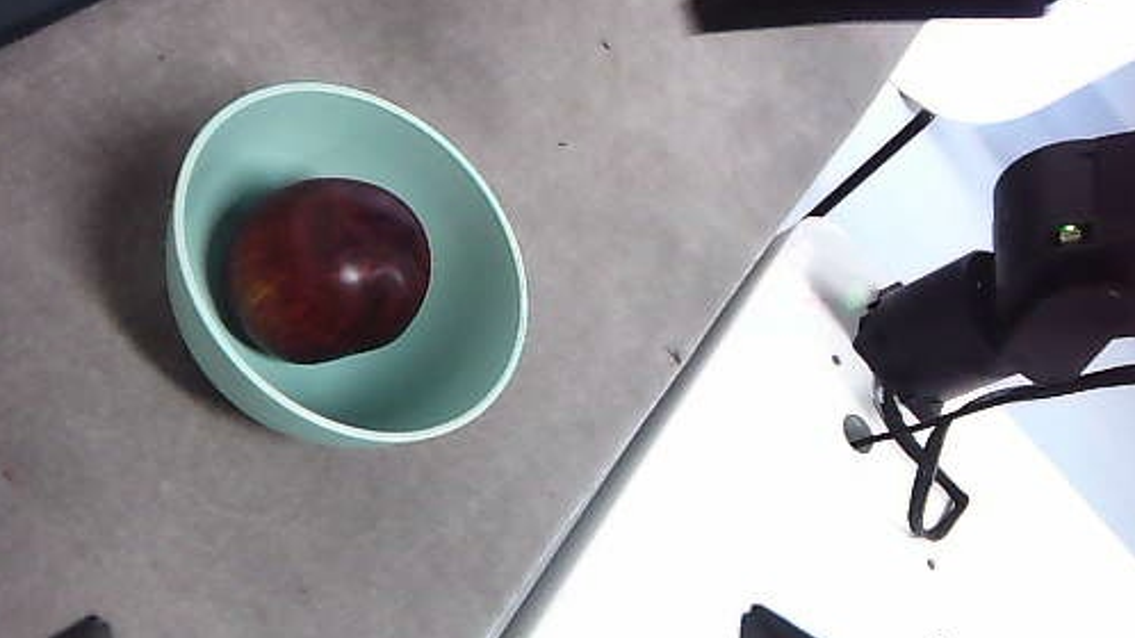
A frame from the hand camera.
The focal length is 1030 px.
Compared to 10 cm, is the plum wider? (Y/N) N
If I drew a straight line from the bowl at (x=470, y=333) to the plum at (x=324, y=272), how long would it be in centimetres? approximately 6.8 cm
how far away is the bowl from the camera in this shot
Use centimetres. approximately 35.9 cm
